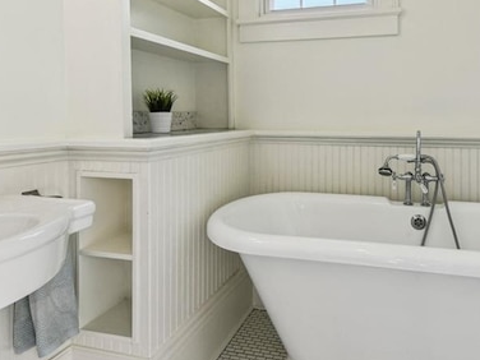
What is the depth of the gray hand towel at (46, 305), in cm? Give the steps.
Edge pixels: (75, 235), (17, 354)
Actual size ≈ 41.2 cm
Size in pixels = √((75 − 17)² + (354 − 235)²) = 132 px
Focal length ≈ 420 px
Depth = focal length × actual size / size in pixels = 420 × 41.2 / 132 = 131.1 cm
